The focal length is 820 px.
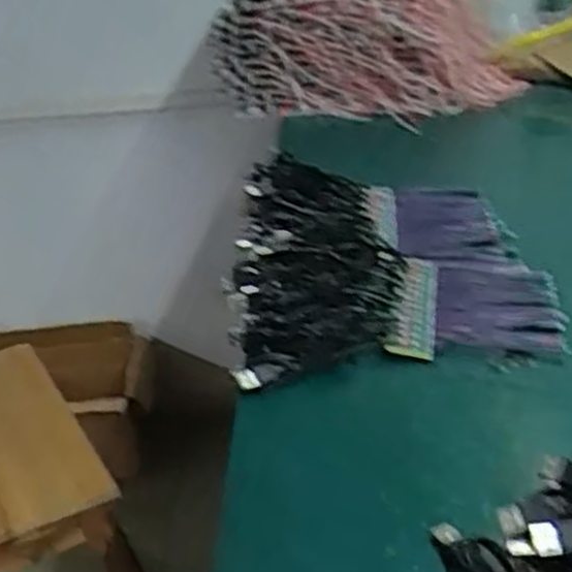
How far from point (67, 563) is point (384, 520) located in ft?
1.595

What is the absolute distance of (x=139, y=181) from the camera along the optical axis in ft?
4.896

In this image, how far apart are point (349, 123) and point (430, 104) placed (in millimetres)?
115

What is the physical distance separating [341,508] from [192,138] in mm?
973

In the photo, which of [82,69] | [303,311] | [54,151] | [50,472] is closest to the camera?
[303,311]

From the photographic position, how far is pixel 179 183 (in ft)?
4.756

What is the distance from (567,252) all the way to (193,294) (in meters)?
0.791

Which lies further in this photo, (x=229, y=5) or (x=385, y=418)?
(x=229, y=5)

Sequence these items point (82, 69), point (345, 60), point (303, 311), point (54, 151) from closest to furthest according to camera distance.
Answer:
point (303, 311) → point (345, 60) → point (82, 69) → point (54, 151)

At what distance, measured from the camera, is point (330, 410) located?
554 mm

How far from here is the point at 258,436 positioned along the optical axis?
1.735 ft

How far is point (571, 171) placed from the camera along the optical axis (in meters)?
1.216

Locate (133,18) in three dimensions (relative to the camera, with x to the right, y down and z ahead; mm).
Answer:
(-226, -397, 1220)

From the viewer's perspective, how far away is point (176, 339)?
6.076 feet

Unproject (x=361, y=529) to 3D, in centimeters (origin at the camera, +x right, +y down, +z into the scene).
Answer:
(4.2, 13.4, 44.7)

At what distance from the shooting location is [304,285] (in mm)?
642

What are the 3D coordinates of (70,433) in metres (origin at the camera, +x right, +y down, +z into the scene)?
(-0.235, 0.161, 0.880)

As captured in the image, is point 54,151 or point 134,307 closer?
point 54,151

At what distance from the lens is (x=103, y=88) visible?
1376mm

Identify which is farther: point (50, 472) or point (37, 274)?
point (37, 274)

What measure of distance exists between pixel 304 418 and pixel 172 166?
3.120 feet

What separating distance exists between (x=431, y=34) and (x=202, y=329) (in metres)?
0.907

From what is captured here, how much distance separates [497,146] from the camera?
48.12 inches
